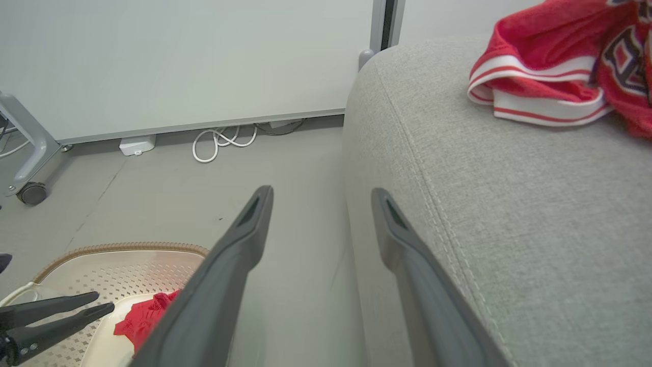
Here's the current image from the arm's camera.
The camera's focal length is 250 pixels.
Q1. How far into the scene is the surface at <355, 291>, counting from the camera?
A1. It's roughly 0.459 m from the lens.

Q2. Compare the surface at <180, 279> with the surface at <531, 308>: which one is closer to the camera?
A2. The surface at <531, 308>.

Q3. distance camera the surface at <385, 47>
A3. About 0.630 m from the camera.

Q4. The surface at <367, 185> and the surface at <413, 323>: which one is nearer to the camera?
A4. Looks like the surface at <413, 323>.

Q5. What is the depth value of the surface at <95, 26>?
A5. Maybe 0.515 m.

